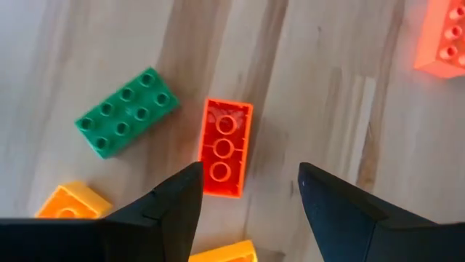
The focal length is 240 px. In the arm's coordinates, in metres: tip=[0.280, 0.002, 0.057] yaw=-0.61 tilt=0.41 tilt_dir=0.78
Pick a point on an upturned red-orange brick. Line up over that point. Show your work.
Upturned red-orange brick: pixel (224, 148)
Where the gripper would land: (243, 165)
Gap right in the image ≈ -0.012 m
Gap up in the image ≈ 0.012 m
Image right, in the arm's axes = (cos(yaw), sin(yaw)) = (cos(-0.61), sin(-0.61)) = (0.820, -0.573)
Image up, in the arm's axes = (-sin(yaw), cos(yaw)) = (0.573, 0.820)
Move = gap right × image right + gap up × image up = -0.012 × (0.820, -0.573) + 0.012 × (0.573, 0.820) = (-0.003, 0.017) m
Goal = tip + move = (0.280, 0.002) + (-0.003, 0.017) = (0.277, 0.019) m
Length of the move = √((-0.003)² + 0.017²) = 0.017 m
Lined up already (within 0.02 m)? 0.017 < 0.02, so yes
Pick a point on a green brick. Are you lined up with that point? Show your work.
Green brick: pixel (126, 111)
Where the gripper would land: (243, 165)
Gap right in the image ≈ -0.076 m
Gap up in the image ≈ 0.036 m
Image right, in the arm's axes = (cos(yaw), sin(yaw)) = (cos(-0.61), sin(-0.61)) = (0.820, -0.573)
Image up, in the arm's axes = (-sin(yaw), cos(yaw)) = (0.573, 0.820)
Move = gap right × image right + gap up × image up = -0.076 × (0.820, -0.573) + 0.036 × (0.573, 0.820) = (-0.042, 0.073) m
Goal = tip + move = (0.280, 0.002) + (-0.042, 0.073) = (0.238, 0.075) m
Length of the move = √((-0.042)² + 0.073²) = 0.084 m
Lined up (within 0.02 m)? 0.084 ≥ 0.02, so no
